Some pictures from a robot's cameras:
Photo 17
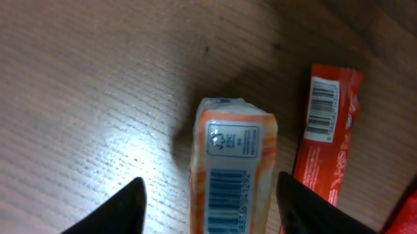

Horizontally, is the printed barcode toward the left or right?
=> right
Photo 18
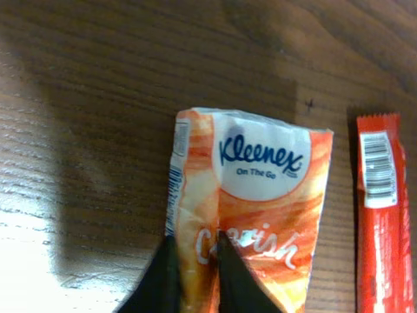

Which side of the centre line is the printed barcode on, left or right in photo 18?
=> right
